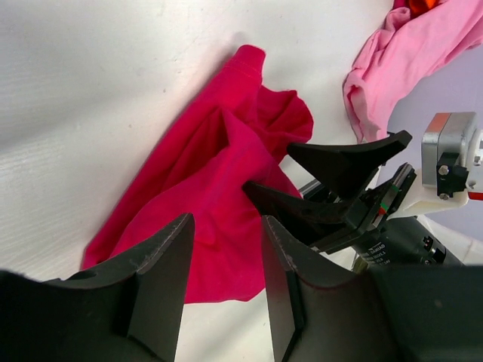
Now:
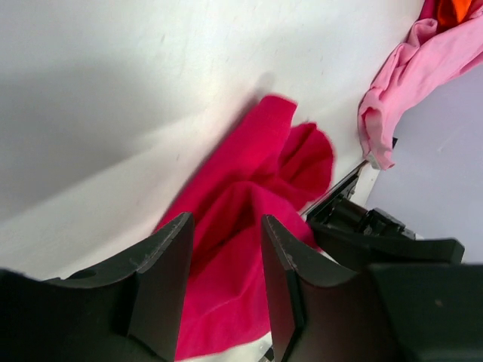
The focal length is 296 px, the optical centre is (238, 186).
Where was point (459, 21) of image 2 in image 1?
[429, 7]
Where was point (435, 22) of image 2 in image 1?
[408, 9]
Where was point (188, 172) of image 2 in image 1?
[173, 110]
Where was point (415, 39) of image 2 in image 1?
[390, 25]
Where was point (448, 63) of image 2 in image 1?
[429, 50]
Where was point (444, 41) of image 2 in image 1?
[418, 26]
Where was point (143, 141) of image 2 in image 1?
[130, 68]
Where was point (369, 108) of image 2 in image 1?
[352, 86]
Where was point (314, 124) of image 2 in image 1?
[294, 92]
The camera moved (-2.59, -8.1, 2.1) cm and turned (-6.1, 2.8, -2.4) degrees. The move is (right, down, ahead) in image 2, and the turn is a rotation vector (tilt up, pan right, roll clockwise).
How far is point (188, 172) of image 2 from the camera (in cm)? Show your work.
Match in image 1: (173, 110)
Lens distortion: small
Corrected for the turn = (173, 110) rotated by (6.1, -2.8, 2.4) degrees = (159, 71)
Shift in y = 71 − 172 = -101 px
Pixels from centre = 71 − 186 = -115 px
Depth = (focal length × move down − pixels from centre × move ahead) / shift = (296 × (-8.1) − (-115) × 2.1) / (-101) = (-2397.6 − (-241.5)) / (-101) = -2156.1 / (-101) = 21.3 cm
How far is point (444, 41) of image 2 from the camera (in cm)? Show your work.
Match in image 1: (418, 26)
Lens distortion: small
Corrected for the turn = (418, 26) rotated by (6.1, -2.8, 2.4) degrees = (417, -4)
Shift in y = -4 − 41 = -45 px
Pixels from centre = -4 − 186 = -190 px
Depth = (focal length × move down − pixels from centre × move ahead) / shift = (296 × (-8.1) − (-190) × 2.1) / (-45) = (-2397.6 − (-399)) / (-45) = -1998.6 / (-45) = 44.4 cm
